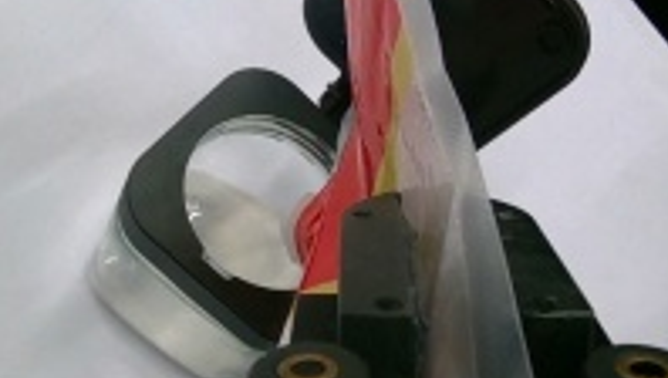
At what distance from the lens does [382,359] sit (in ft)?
0.275

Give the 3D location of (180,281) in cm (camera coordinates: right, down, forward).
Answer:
(-4.4, 2.7, 20.8)

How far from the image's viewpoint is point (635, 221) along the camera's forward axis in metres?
0.407

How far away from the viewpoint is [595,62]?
43.7 cm

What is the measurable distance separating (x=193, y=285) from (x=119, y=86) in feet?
0.434

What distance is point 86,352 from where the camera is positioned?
263 millimetres

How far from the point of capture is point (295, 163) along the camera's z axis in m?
0.242

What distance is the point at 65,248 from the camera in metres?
0.274

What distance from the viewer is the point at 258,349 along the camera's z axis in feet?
0.694

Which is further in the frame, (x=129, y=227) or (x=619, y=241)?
(x=619, y=241)

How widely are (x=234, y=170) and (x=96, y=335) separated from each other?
0.088m

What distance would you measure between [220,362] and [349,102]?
0.331 feet

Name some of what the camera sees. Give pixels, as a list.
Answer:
- clear container (217, 224)

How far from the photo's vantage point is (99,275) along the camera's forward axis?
25.9 cm

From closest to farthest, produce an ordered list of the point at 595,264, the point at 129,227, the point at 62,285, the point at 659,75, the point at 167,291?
the point at 129,227 < the point at 167,291 < the point at 62,285 < the point at 595,264 < the point at 659,75

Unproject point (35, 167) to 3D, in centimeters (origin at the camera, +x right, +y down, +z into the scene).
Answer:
(-11.2, -0.8, 28.1)

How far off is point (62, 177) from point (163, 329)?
77mm

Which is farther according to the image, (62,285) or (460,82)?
(62,285)
